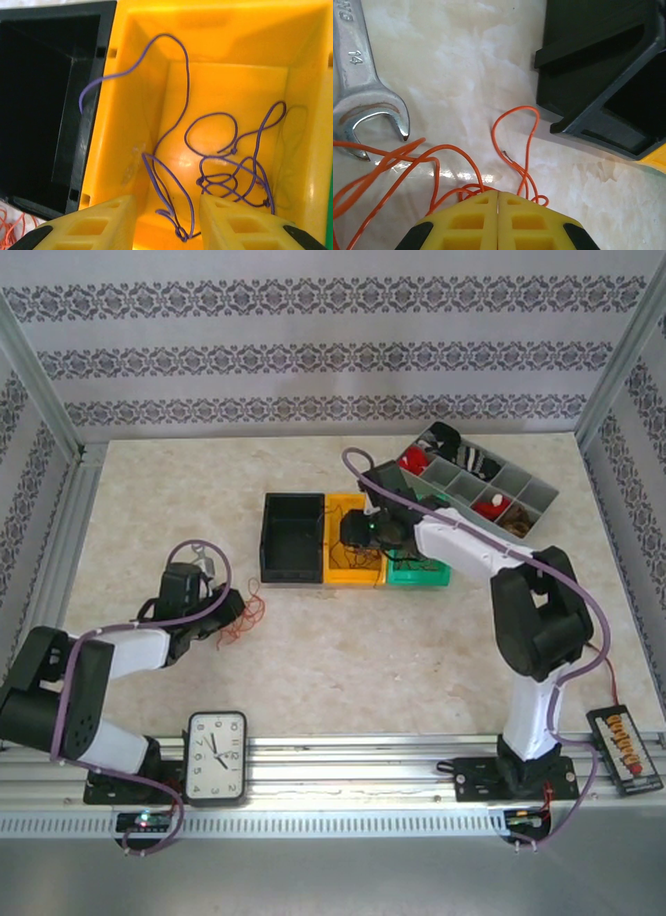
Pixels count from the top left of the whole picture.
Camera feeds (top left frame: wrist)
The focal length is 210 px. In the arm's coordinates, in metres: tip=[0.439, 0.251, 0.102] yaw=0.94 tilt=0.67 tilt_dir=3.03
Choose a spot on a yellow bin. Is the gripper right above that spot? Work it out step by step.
Yellow bin: at (218, 31)
Where the gripper would land: (203, 181)
Gap right in the picture: about 0.023 m
Gap up in the picture: about 0.095 m
Picture right, in the arm's axes = (cos(yaw), sin(yaw)) = (cos(0.94), sin(0.94)) = (0.590, 0.808)
Picture up, in the arm's axes = (-sin(yaw), cos(yaw)) = (-0.808, 0.590)
Move = gap right * picture right + gap up * picture up = 0.023 * (0.590, 0.808) + 0.095 * (-0.808, 0.590) = (-0.063, 0.075) m
Goal = tip + move = (0.439, 0.251) + (-0.063, 0.075) = (0.376, 0.326) m
Distance to move = sqrt((-0.063)^2 + 0.075^2) = 0.098 m
Lined up (within 0.02 m)? 0.098 >= 0.02, so no
